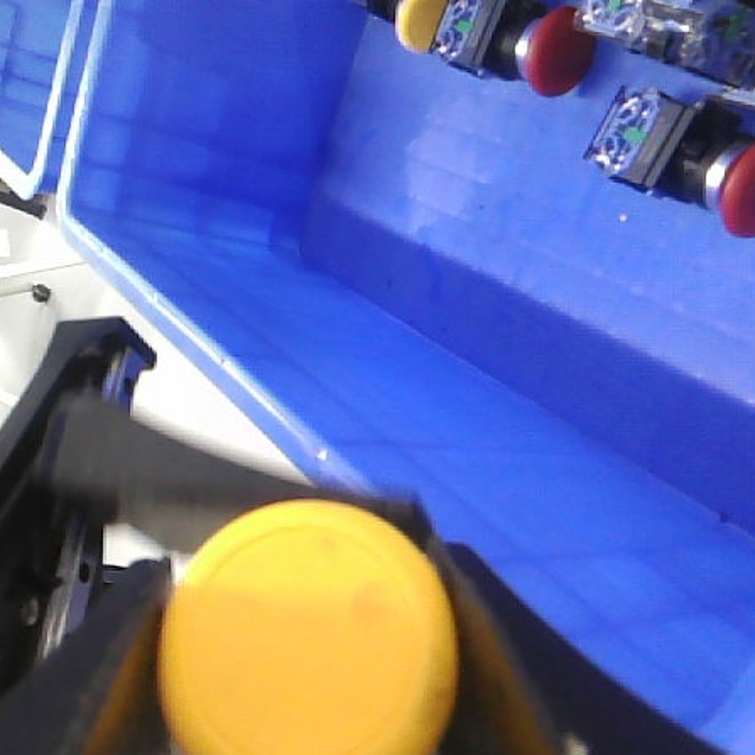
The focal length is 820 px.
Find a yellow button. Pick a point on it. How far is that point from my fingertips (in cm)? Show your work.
Where the fingertips would meet: pixel (302, 612), depth ≈ 11.7 cm
Yellow button: pixel (308, 646), depth ≈ 9.1 cm
Forward = object depth − fingertip depth = 9.1 − 11.7 = -2.6 cm
Right of the fingertips ≈ 0.1 cm
Down from the fingertips ≈ -0.4 cm
Straight-line distance = √(forward² + right² + down²) = √((-2.6)² + 0.1² + (-0.4)²) = 2.6 cm
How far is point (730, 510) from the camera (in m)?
0.32
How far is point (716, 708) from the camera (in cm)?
19.8
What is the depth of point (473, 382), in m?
0.41
